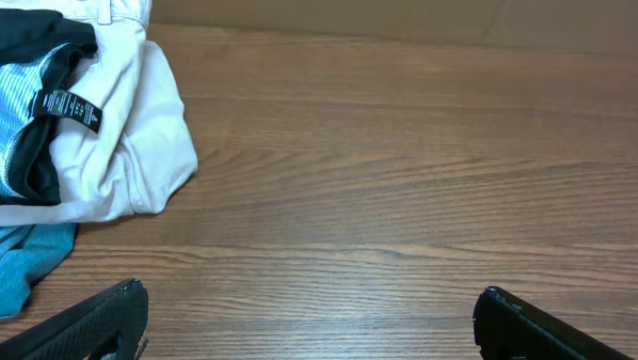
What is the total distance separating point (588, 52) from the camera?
0.626 metres

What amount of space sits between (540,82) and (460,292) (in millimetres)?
411

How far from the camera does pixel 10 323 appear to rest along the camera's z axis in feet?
0.915

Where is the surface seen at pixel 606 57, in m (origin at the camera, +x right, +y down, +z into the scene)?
(0.524, -0.223, 0.630)

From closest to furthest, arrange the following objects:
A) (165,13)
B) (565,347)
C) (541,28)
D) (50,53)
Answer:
(565,347), (50,53), (165,13), (541,28)

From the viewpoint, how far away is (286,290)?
1.059ft

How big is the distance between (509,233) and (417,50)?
1.097 ft

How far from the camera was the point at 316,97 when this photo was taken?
0.480m

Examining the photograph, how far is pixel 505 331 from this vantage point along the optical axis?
82 millimetres

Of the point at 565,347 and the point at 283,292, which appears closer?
the point at 565,347

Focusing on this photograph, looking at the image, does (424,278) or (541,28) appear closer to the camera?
(424,278)

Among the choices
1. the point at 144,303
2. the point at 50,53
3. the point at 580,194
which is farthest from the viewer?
the point at 580,194

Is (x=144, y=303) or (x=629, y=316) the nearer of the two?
(x=144, y=303)

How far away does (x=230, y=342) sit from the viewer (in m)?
0.292

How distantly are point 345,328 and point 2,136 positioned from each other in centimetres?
32.8

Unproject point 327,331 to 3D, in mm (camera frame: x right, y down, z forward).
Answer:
(7, 133, 306)

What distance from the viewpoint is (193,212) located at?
357 millimetres

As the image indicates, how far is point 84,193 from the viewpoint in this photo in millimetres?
299

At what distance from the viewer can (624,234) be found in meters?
0.405

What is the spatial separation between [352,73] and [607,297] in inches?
16.00

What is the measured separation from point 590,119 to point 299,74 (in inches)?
17.41

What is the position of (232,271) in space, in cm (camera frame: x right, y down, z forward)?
(-8.2, 8.6, 32.6)

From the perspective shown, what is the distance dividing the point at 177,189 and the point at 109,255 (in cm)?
9.0
